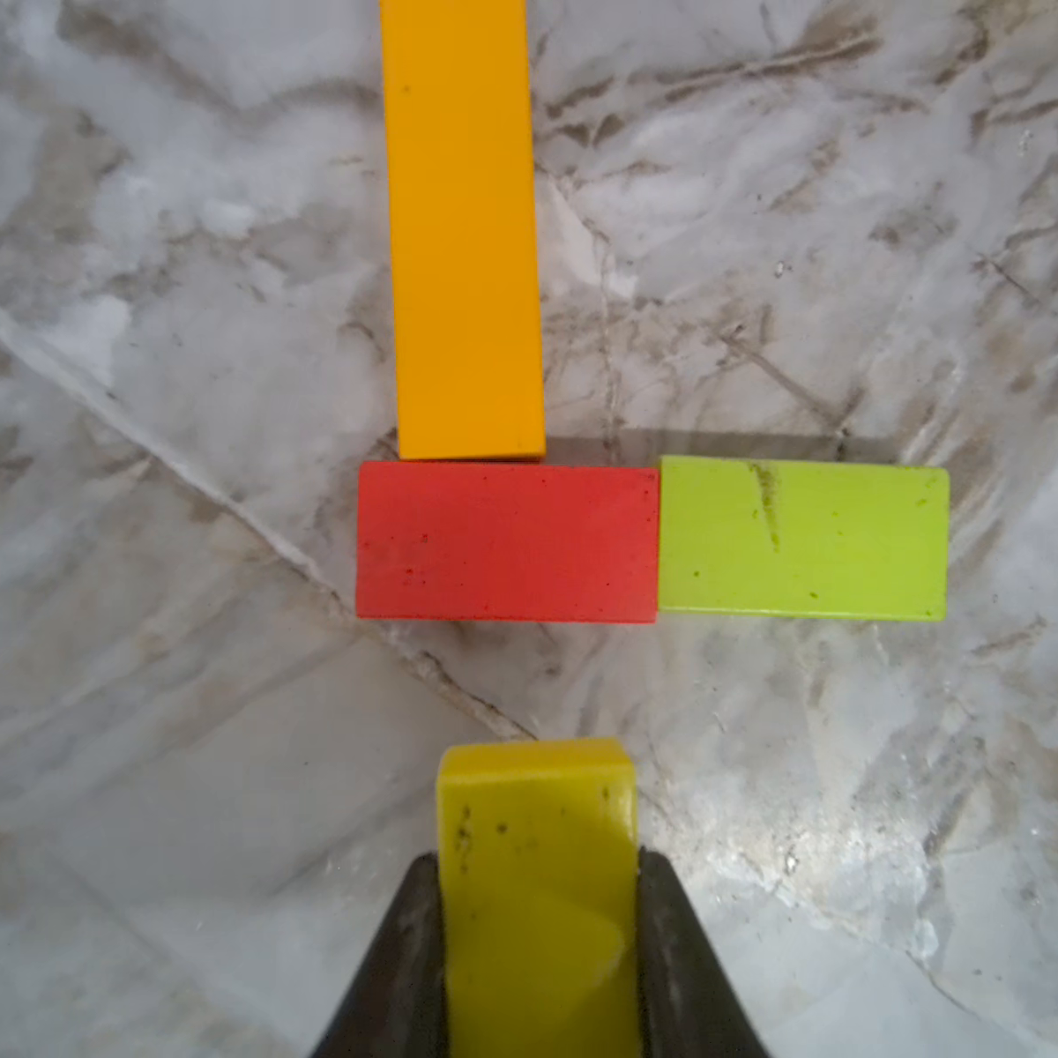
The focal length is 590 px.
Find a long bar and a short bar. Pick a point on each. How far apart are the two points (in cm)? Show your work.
Long bar: pixel (462, 227), depth ≈ 12.1 cm
Short bar: pixel (507, 540), depth ≈ 12.1 cm
Difference in the image plane ≈ 6.1 cm
Depth difference = 12.1 - 12.1 = 0.0 cm
Straight-line distance = √(difference in the image plane² + depth difference²) = √(6.1² + 0.0²) = 6.1 cm
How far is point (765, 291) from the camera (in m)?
0.139
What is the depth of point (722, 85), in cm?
13.9
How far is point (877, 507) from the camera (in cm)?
12.5
